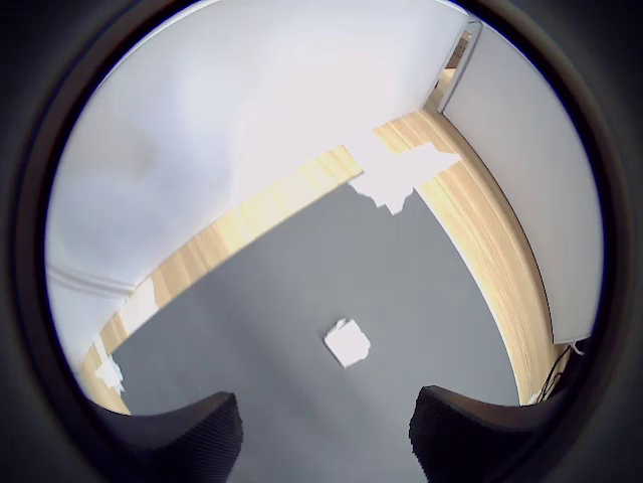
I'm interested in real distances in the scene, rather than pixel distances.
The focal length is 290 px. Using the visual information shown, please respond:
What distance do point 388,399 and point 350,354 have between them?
2.07 inches

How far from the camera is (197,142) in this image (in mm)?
125

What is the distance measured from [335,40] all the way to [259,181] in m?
0.13

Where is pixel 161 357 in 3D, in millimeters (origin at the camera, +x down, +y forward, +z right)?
(94, 183, -142)

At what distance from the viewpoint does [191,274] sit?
0.20 meters

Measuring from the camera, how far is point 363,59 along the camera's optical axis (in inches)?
5.34

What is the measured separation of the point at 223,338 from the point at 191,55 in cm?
19.4

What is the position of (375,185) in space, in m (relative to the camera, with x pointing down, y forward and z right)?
(-0.052, 0.227, 0.041)

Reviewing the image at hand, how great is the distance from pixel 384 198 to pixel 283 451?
0.765 feet

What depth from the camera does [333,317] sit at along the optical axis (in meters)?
0.20

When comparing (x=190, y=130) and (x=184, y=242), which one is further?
(x=184, y=242)

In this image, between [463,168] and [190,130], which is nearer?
[190,130]

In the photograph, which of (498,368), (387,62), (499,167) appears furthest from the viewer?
(499,167)

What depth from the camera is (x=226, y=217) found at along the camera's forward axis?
0.21m

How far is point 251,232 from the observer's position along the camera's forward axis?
0.21 metres

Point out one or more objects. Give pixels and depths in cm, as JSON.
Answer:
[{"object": "terminal", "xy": [347, 343], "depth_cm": 19.6}]

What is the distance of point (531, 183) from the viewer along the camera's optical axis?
17.8cm

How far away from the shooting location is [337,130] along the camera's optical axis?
20.9 cm
